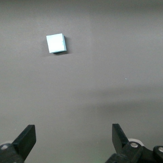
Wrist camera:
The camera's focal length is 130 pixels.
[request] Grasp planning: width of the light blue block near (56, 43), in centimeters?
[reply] 6.4cm.
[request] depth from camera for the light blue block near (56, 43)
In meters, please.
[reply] 0.485m.
